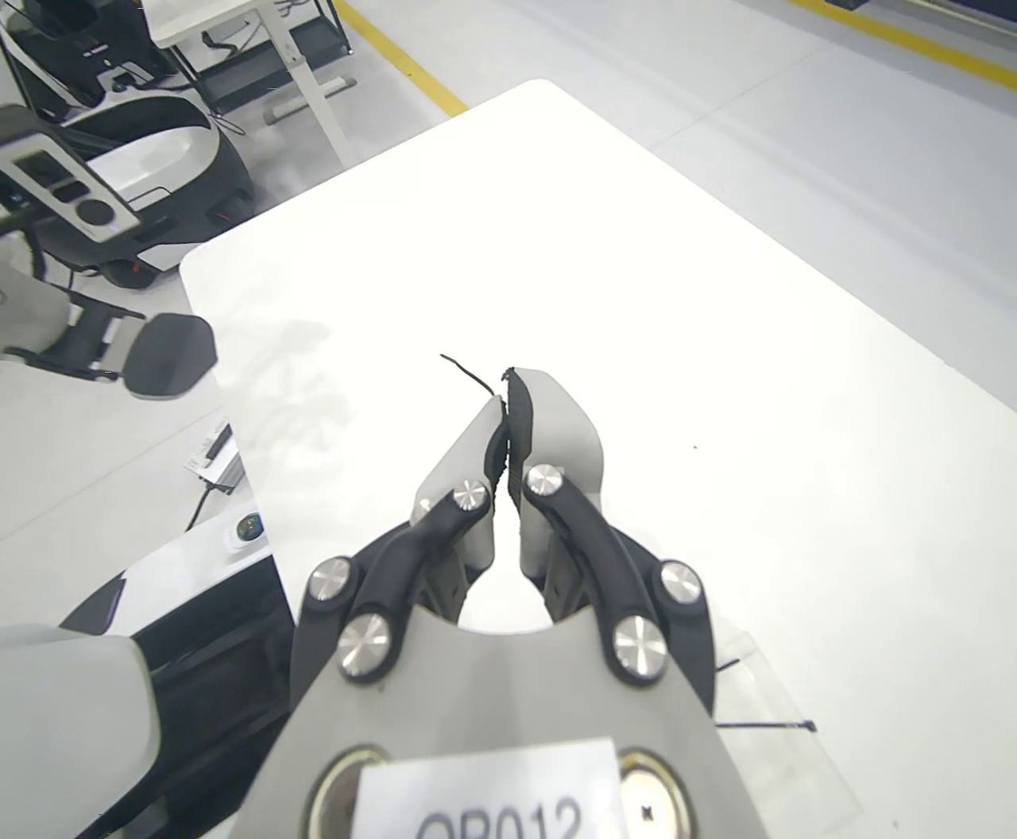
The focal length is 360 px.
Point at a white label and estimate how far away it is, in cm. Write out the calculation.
Position in the image: (562, 790)
Edges: (358, 788), (619, 788)
Span in the image = 619 - 358 = 261 px
True span ≈ 3.2 cm
Depth = focal length · true span / span in the image = 360 · 3.2 / 261 = 4.4 cm
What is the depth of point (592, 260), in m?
0.395
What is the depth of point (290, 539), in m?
0.313
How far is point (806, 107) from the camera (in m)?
1.290
